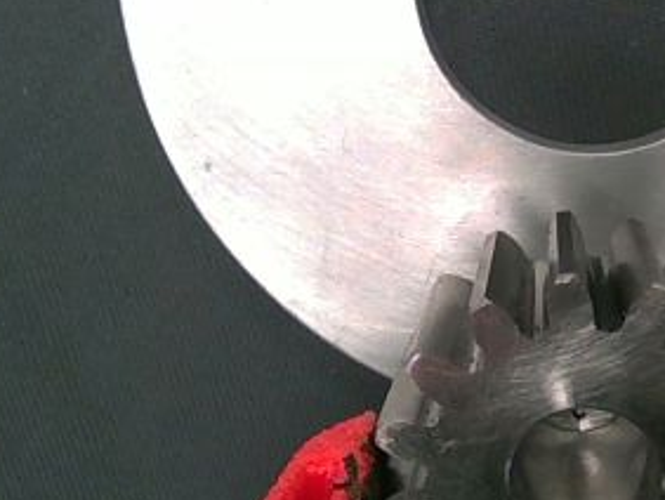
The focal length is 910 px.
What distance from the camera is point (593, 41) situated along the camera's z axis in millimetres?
126

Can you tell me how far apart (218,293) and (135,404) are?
0.97 inches

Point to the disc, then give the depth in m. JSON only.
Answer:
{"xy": [284, 119], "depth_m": 0.133}

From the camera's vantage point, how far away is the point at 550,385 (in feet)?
0.270

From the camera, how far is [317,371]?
0.149 meters

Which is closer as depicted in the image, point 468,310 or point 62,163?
point 468,310

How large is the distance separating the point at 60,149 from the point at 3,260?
0.021m

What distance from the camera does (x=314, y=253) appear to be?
0.137 m

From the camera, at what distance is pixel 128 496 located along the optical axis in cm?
16.2

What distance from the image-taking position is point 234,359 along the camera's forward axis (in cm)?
15.1

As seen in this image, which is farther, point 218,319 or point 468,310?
point 218,319

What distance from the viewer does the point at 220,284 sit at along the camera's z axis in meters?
0.148

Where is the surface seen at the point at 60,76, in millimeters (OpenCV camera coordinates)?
(-40, -26, 145)

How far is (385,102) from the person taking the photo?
129 mm

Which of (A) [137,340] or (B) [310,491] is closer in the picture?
(B) [310,491]

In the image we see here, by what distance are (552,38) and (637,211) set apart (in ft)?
0.091

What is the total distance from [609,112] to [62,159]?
0.275ft

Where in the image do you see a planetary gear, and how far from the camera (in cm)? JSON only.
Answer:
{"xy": [519, 354], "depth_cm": 8.2}

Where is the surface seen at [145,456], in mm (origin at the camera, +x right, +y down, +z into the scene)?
(-30, 34, 160)
